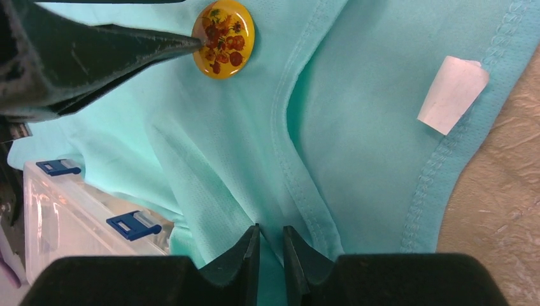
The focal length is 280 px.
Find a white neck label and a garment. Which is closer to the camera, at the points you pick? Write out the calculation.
White neck label: at (452, 94), depth ~ 10.7 cm
Garment: at (356, 127), depth ~ 12.8 cm
Compare the depths: 10.7 < 12.8
Closer: white neck label
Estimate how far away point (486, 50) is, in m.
0.10
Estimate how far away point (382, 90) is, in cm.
12.2
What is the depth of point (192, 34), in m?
0.17
